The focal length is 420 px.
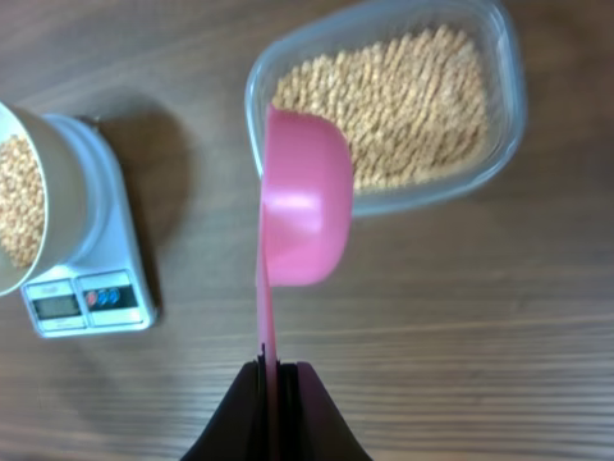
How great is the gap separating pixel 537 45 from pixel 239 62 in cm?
22.0

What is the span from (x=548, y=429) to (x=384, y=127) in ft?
0.831

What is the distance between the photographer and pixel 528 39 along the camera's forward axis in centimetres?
28.9

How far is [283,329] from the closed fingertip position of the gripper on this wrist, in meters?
0.276

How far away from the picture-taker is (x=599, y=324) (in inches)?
11.79

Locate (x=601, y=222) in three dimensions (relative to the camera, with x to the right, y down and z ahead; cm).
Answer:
(19.8, -0.6, 29.1)

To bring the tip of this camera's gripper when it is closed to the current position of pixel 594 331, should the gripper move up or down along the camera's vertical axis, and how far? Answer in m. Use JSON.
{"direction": "down", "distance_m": 0.035}

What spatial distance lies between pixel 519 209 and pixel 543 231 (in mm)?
21

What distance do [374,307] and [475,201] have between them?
0.112 meters

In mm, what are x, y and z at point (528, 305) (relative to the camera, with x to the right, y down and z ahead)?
(160, 54, 310)

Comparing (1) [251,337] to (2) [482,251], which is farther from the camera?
(1) [251,337]

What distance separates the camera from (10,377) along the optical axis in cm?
47.2

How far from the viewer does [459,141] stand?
0.277 m

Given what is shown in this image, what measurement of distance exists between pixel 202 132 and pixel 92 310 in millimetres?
211

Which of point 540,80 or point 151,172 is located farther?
point 151,172

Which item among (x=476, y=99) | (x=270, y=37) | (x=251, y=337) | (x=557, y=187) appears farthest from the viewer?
(x=251, y=337)

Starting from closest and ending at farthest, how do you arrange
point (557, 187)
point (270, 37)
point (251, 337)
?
point (557, 187), point (270, 37), point (251, 337)

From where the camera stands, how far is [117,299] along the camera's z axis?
38.8 cm

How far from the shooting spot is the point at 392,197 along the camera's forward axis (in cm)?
25.9

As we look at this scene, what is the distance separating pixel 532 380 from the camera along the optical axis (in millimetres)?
316

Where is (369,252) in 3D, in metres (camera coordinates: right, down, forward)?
(0.049, 0.018, 0.337)

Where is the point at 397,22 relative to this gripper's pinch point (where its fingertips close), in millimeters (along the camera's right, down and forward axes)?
(61, -160, 157)

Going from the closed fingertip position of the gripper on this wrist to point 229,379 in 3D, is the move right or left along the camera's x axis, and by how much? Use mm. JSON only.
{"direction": "left", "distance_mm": 67}

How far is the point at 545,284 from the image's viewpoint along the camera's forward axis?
1.002ft

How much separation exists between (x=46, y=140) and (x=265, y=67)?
7.31 inches

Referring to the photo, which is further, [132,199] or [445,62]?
[132,199]

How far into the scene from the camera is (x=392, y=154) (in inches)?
11.55
